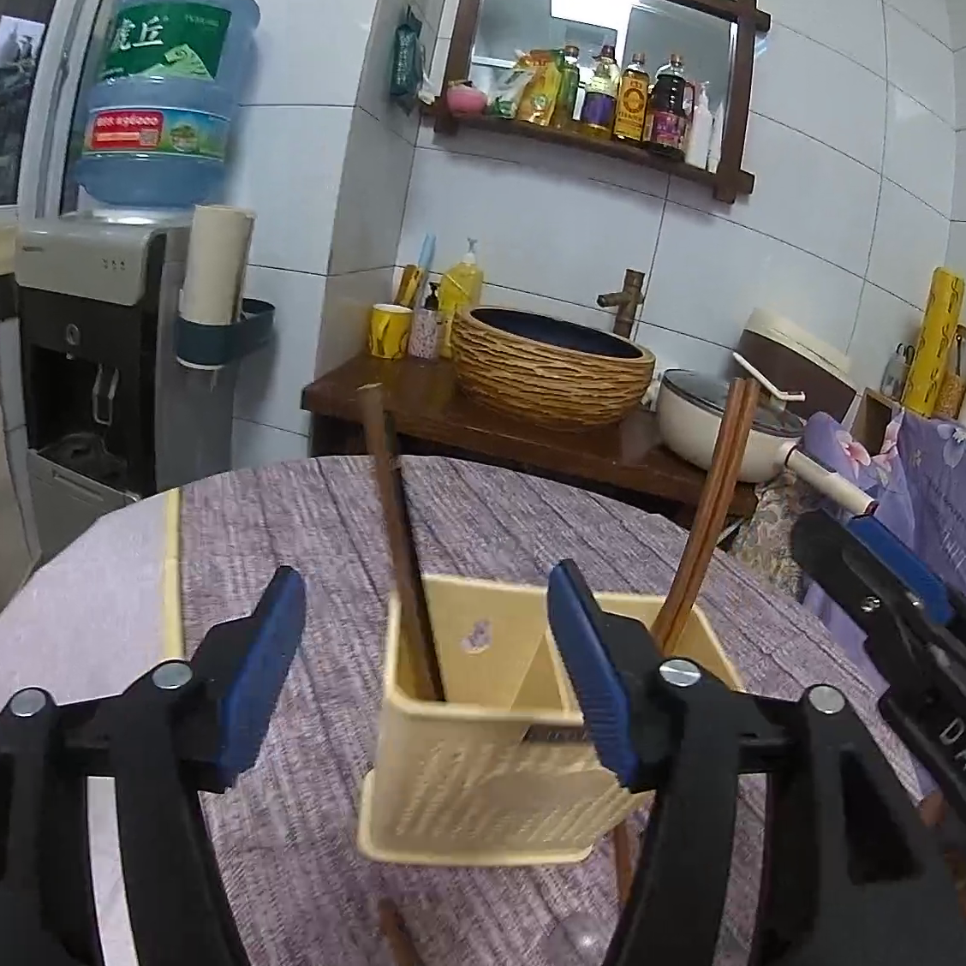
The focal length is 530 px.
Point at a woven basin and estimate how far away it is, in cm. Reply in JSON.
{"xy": [552, 376], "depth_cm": 79.4}
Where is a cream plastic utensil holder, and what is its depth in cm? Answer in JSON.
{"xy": [493, 727], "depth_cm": 15.3}
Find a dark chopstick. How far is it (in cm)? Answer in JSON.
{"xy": [397, 539], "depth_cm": 19.5}
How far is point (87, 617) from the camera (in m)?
0.312
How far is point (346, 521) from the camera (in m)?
0.513
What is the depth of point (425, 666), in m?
0.202
